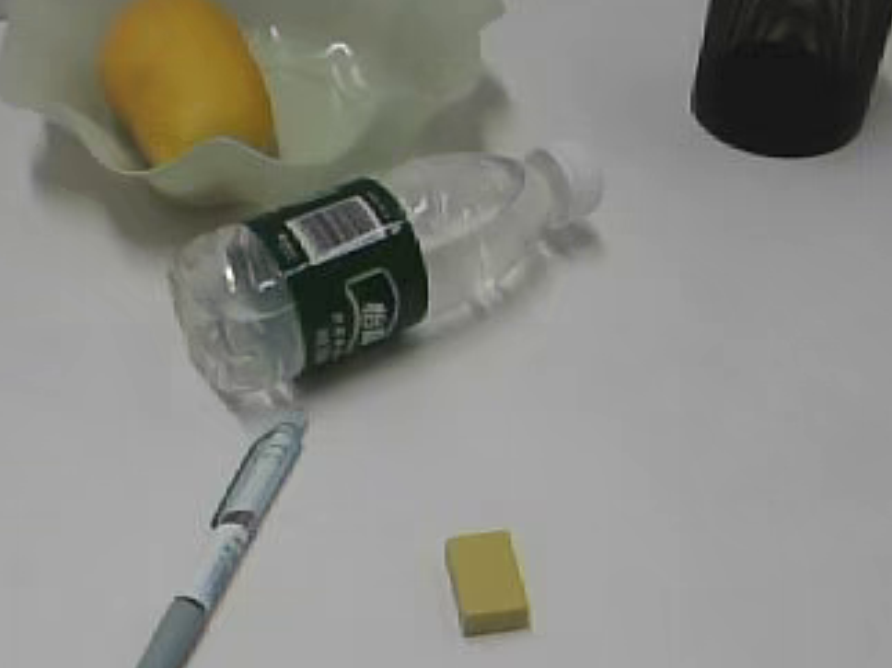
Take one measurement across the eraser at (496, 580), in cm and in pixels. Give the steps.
Real size ~ 2.1 cm
Edge pixels: (455, 590), (519, 575)
Apparent size = sqrt((519 - 455)**2 + (590 - 575)**2) = 66 px
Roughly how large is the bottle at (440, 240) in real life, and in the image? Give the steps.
Real size ~ 17.4 cm
Edge pixels: (185, 331), (599, 185)
Apparent size = sqrt((599 - 185)**2 + (331 - 185)**2) = 439 px
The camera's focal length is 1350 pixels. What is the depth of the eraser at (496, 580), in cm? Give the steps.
Distance from the camera = focal length * real size / apparent size = 1350 * 2.1 / 66 = 43.0 cm
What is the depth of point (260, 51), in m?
0.647
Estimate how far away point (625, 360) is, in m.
0.513
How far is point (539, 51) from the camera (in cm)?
65.9
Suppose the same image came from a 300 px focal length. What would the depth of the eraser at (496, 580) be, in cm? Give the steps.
Distance from the camera = focal length * real size / apparent size = 300 * 2.1 / 66 = 9.5 cm
